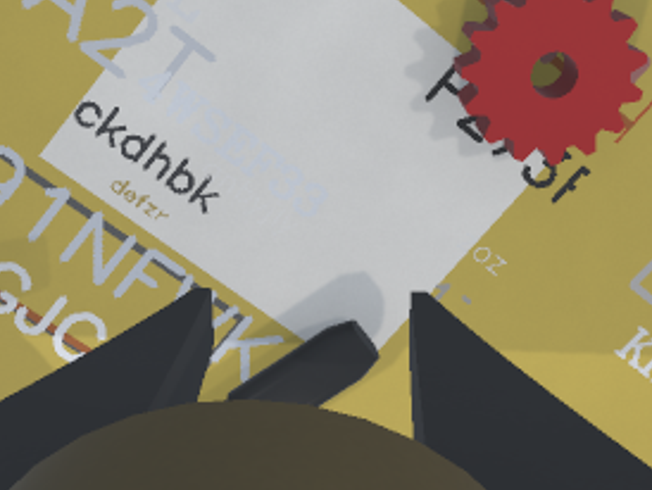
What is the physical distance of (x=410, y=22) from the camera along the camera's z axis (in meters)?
0.201

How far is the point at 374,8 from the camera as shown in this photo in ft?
0.656

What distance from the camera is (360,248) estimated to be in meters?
0.221

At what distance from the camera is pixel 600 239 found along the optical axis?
0.728ft

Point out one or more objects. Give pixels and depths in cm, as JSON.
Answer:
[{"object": "USB stick", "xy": [315, 369], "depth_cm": 22.2}, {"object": "gear", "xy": [579, 82], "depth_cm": 19.6}]

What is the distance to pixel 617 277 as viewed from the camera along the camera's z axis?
0.226m

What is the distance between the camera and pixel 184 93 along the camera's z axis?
0.206m
